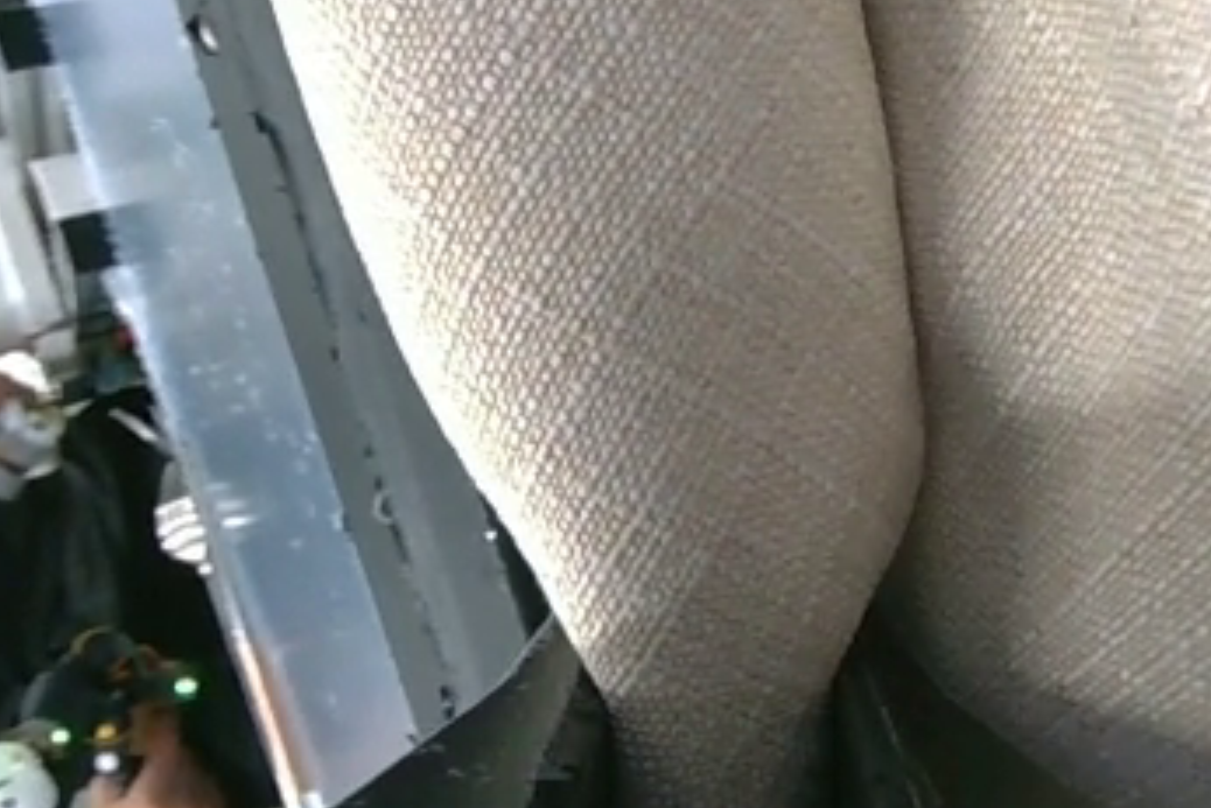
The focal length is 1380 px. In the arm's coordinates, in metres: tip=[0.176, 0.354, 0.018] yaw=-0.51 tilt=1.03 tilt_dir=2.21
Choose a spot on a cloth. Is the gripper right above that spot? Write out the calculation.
Cloth: at (880, 211)
Spot straight below the gripper: (796, 587)
Error right in the picture: about 0.020 m
Error up in the picture: about 0.051 m
Picture right, in the arm's axes = (cos(yaw), sin(yaw)) = (cos(-0.51), sin(-0.51)) = (0.873, -0.488)
Picture up, in the arm's axes = (-sin(yaw), cos(yaw)) = (0.488, 0.873)
Move = error right * picture right + error up * picture up = 0.020 * (0.873, -0.488) + 0.051 * (0.488, 0.873) = (0.042, 0.035) m
New position = tip + move = (0.176, 0.354) + (0.042, 0.035) = (0.218, 0.389) m
Length of the move = sqrt(0.042^2 + 0.035^2) = 0.055 m
Lined up (within 0.02 m)? 0.055 >= 0.02, so no
